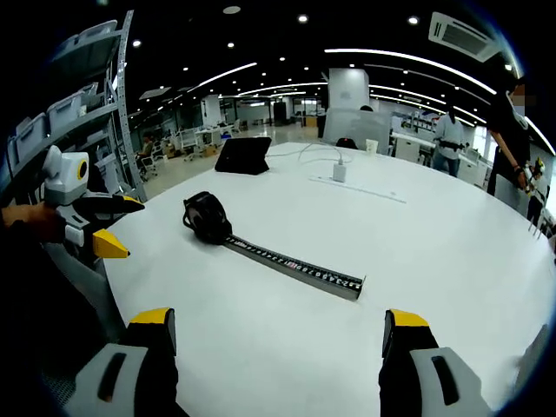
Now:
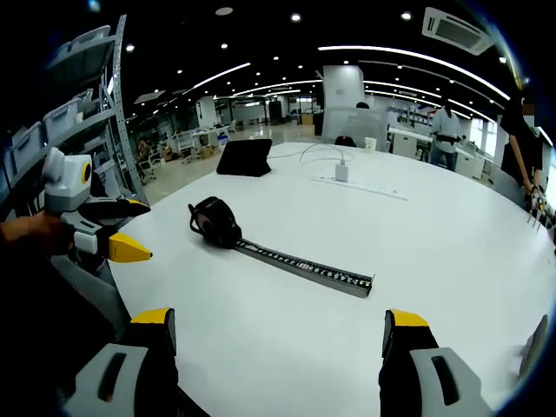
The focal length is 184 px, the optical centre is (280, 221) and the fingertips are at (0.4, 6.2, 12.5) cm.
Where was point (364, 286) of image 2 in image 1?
[353, 288]
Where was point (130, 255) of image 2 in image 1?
[111, 252]
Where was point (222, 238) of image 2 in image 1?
[212, 234]
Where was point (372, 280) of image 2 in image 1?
[362, 282]
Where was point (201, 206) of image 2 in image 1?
[193, 200]
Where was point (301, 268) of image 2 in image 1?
[289, 266]
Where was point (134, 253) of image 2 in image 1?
[114, 250]
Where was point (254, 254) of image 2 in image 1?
[243, 250]
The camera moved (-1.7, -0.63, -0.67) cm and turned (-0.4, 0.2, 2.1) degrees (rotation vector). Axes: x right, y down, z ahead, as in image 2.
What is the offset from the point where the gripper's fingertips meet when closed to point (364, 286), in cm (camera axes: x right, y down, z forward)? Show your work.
Same point in image 1: (353, 288)
Lens distortion: too large to triangulate
Depth: about 21.4 cm
Right of the camera: about 11.1 cm
Down from the camera: about 8.6 cm
Offset = (right, down, depth) - fingertips = (11.1, 8.6, 21.4) - (0.4, 6.2, 12.5) = (10.7, 2.4, 8.9) cm
Would the fingertips close on that exact spot? no
